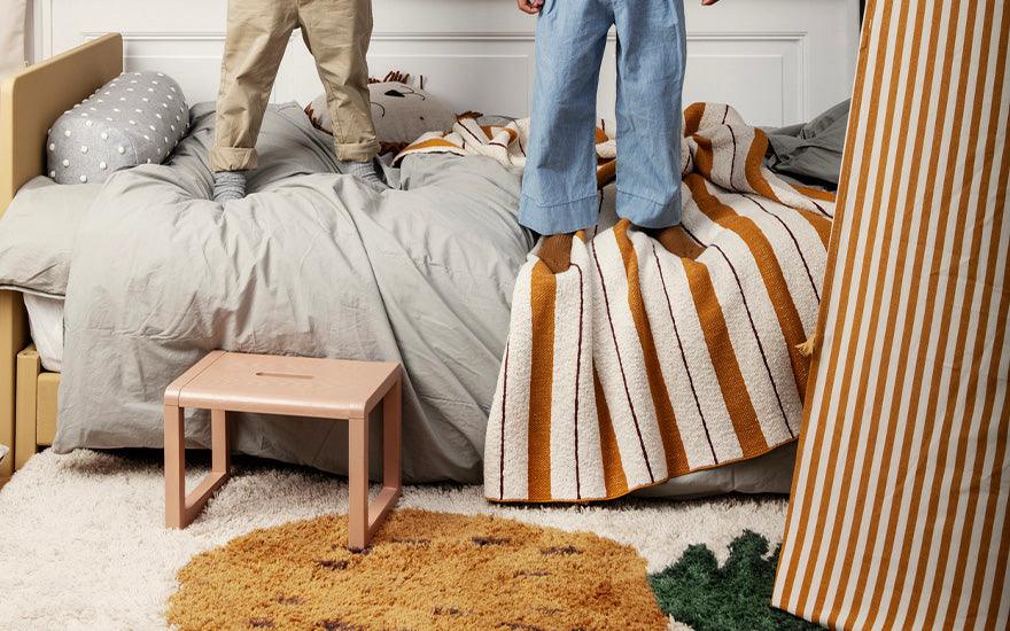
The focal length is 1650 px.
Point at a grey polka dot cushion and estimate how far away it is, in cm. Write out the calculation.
Position in the image: (118, 129)
Edges: (48, 168), (183, 95)
Size in pixels = √((183 - 48)² + (168 - 95)²) = 153 px
Actual size ≈ 30.3 cm
Distance = focal length · actual size / size in pixels = 1650 · 30.3 / 153 = 326.8 cm
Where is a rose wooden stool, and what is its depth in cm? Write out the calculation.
Position in the image: (285, 399)
Edges: (165, 420), (397, 427)
Size in pixels = √((397 - 165)² + (427 - 420)²) = 232 px
Actual size ≈ 38.2 cm
Distance = focal length · actual size / size in pixels = 1650 · 38.2 / 232 = 271.7 cm
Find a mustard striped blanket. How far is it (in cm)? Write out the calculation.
Position in the image: (657, 328)
Edges: (515, 500), (781, 180)
Size in pixels = √((781 - 515)² + (500 - 180)²) = 416 px
Actual size ≈ 71.4 cm
Distance = focal length · actual size / size in pixels = 1650 · 71.4 / 416 = 283.2 cm
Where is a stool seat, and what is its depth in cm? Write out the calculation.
Position in the image: (282, 386)
Edges: (170, 386), (388, 386)
Size in pixels = 388 - 170 = 218 px
Actual size ≈ 35.7 cm
Distance = focal length · actual size / size in pixels = 1650 · 35.7 / 218 = 270.2 cm
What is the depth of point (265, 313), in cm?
287.2
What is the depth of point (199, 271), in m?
2.852
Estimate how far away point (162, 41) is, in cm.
418.6
